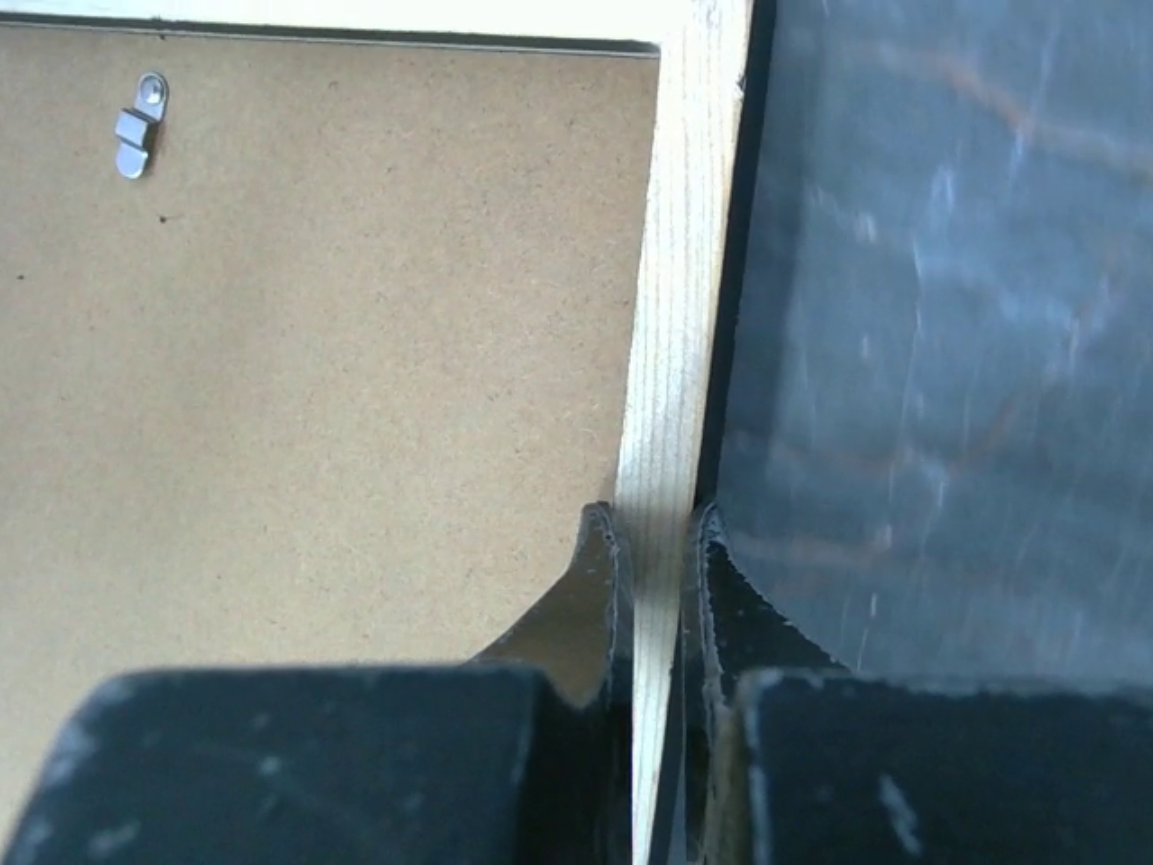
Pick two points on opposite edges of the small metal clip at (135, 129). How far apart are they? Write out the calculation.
Physical size ≈ 2.4 cm
Edge pixels: (122, 174), (154, 72)
Apparent size = √((154 - 122)² + (174 - 72)²) = 107 px
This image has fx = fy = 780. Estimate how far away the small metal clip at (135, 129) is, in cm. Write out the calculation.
Depth = focal length · physical size / apparent size = 780 · 2.4 / 107 = 17.5 cm
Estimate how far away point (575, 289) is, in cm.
15.5
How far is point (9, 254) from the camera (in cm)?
19.0
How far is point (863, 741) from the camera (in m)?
0.032
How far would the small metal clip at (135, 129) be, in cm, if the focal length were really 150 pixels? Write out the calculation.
Depth = focal length · physical size / apparent size = 150 · 2.4 / 107 = 3.4 cm
